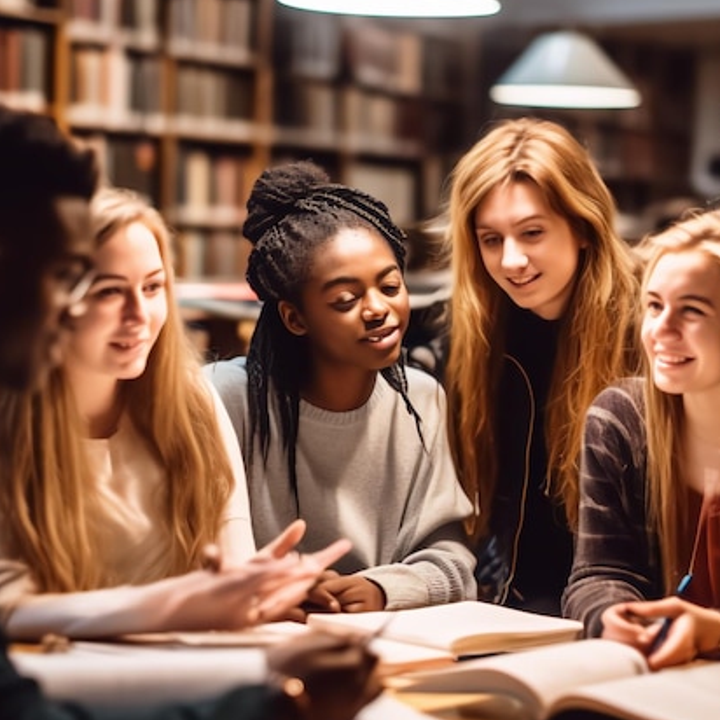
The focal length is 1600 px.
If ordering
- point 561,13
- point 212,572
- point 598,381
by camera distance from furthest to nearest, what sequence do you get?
point 561,13, point 598,381, point 212,572

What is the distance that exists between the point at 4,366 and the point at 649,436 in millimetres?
1028

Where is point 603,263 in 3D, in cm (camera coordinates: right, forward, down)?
(41, 269, -16)

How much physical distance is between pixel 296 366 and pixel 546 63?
4029mm

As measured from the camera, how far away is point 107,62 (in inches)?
250

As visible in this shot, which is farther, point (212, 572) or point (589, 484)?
point (589, 484)

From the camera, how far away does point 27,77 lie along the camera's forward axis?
5.96m

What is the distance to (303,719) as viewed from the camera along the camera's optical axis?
1.50 metres

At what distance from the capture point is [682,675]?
5.65ft

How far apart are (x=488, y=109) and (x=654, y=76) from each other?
0.95 meters

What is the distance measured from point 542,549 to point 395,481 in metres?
0.36

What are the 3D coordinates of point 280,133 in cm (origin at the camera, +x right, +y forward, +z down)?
(-36, 732, -103)

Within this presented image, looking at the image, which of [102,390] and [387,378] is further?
[387,378]

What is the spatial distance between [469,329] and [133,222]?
794mm

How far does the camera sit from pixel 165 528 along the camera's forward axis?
213 centimetres

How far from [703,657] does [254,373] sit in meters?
0.89

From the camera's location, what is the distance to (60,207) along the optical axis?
1.47 meters

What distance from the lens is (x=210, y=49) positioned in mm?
6915

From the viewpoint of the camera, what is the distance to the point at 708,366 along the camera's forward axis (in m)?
2.04

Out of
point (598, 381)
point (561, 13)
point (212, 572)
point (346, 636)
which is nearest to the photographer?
point (346, 636)

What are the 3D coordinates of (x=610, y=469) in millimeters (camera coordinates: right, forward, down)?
(337, 2161, 147)

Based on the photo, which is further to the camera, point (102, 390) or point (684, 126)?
point (684, 126)

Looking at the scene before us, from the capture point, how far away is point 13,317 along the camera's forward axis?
1.41 metres
